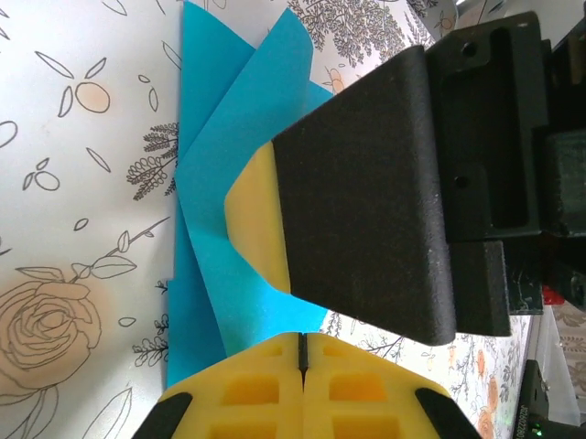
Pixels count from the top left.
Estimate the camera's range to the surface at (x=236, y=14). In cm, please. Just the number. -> 15.1
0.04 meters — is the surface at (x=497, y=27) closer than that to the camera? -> no
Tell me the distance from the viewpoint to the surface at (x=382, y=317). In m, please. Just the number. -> 0.075
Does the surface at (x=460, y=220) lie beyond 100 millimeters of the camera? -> no
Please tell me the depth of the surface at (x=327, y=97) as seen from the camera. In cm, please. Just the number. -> 19.0
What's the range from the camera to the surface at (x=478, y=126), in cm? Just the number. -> 7.7
